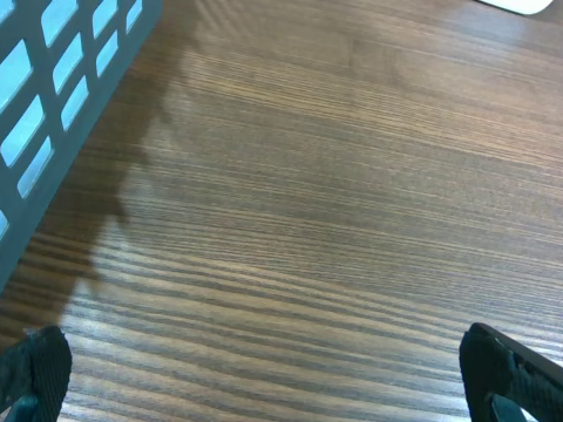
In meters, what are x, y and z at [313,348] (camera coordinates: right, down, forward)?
(0.016, 0.069, 0.190)

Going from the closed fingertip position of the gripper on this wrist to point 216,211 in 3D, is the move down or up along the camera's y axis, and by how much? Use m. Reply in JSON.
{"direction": "up", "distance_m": 0.034}

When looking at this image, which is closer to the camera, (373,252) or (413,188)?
(373,252)

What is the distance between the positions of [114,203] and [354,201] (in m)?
0.142

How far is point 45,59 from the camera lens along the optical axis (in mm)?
136

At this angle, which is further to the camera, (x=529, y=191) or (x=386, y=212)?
(x=529, y=191)

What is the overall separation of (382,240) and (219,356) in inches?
4.56

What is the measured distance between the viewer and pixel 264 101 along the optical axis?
267 mm

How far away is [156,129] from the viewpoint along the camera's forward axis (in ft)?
0.769

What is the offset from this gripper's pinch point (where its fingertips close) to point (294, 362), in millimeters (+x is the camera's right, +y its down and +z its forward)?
(11, 40, 90)

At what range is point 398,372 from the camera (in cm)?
19.4

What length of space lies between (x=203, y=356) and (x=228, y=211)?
0.080 metres

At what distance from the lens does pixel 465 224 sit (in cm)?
25.1

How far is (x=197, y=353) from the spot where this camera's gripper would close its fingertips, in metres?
0.095

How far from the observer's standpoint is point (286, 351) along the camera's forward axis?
0.187 m

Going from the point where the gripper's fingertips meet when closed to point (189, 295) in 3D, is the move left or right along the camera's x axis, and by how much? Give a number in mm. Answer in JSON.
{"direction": "left", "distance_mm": 42}

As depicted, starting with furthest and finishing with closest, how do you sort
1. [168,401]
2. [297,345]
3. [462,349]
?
[297,345], [168,401], [462,349]

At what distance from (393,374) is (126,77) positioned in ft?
0.791

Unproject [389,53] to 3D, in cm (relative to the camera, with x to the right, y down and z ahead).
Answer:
(9.2, -13.5, 32.7)

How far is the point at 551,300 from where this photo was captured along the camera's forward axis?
23.6 centimetres

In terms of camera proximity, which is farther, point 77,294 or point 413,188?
point 413,188

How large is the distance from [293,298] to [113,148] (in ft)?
0.446

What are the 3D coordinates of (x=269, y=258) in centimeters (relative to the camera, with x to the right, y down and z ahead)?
(-0.7, 2.6, 20.9)

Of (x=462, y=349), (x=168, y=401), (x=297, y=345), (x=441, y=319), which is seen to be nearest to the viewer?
(x=462, y=349)

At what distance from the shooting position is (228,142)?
0.242m

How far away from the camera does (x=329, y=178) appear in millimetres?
245

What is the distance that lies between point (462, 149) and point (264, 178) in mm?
156
